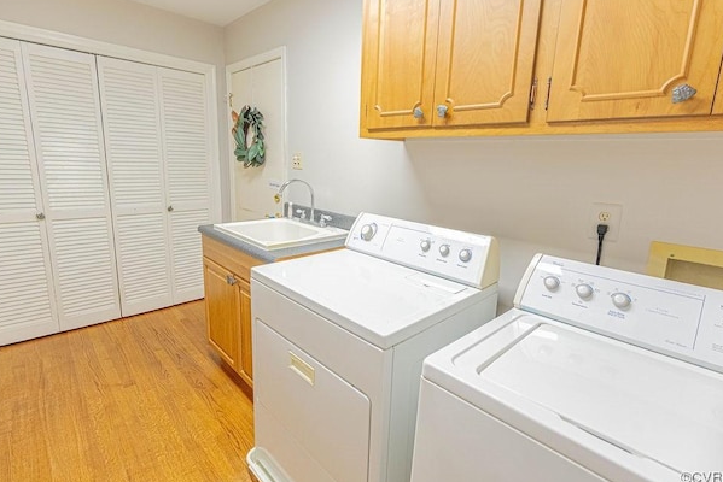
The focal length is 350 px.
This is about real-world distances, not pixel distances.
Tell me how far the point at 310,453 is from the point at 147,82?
280 cm

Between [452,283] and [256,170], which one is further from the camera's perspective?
[256,170]

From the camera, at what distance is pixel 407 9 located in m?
1.22

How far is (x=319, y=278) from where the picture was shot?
1264 mm

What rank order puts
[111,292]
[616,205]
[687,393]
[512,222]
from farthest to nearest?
[111,292], [512,222], [616,205], [687,393]

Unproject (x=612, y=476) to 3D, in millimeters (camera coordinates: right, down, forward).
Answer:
(391, 367, 544)

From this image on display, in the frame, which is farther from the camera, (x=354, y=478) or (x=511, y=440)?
(x=354, y=478)

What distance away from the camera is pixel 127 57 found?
99.5 inches

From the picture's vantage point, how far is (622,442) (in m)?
0.57

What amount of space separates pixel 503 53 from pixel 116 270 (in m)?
3.02

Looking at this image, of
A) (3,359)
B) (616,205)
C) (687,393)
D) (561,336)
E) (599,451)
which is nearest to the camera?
(599,451)

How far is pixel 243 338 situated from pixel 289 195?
1104mm

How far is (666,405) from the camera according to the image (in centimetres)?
68

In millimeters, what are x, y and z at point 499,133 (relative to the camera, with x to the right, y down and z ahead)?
(417, -328, 1043)

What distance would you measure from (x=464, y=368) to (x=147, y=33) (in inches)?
124

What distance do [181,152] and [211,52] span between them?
88 cm

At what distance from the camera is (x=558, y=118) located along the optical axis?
0.92m

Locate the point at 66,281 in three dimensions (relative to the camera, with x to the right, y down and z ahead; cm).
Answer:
(-212, 29, 257)

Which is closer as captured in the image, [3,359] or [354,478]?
[354,478]

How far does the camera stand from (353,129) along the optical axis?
1973mm

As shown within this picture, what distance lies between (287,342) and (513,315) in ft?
2.44

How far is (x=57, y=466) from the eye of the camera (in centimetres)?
154

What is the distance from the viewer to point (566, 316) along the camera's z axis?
0.99 metres
